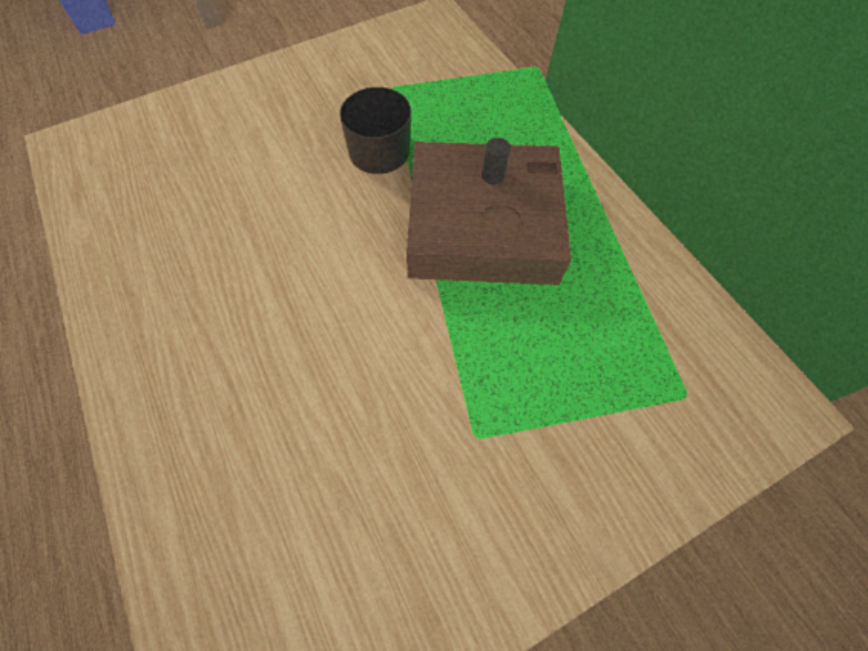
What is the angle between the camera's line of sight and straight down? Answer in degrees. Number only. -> 24
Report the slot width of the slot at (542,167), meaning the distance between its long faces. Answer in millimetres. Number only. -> 19
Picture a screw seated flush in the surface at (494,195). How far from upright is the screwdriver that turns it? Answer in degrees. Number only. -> 0
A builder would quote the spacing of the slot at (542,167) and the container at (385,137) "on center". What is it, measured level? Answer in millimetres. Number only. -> 229
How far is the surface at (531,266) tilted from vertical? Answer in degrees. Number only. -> 1
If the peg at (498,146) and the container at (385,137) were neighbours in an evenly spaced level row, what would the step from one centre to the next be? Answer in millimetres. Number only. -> 179
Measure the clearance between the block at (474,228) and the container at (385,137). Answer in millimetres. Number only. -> 18
